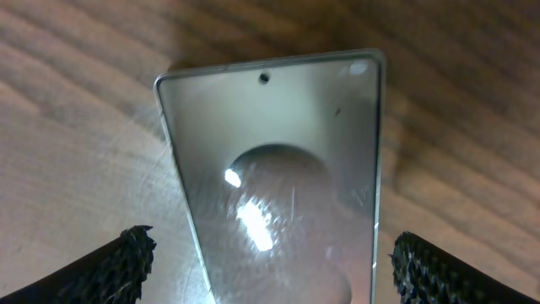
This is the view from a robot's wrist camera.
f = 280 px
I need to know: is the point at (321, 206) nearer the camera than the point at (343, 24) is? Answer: No.
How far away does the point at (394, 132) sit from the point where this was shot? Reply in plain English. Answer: That's 107 mm.
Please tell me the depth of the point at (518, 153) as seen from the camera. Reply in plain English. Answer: Looks like 109 mm.
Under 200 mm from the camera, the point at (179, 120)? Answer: Yes.
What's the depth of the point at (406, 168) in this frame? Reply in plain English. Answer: About 113 mm from the camera.
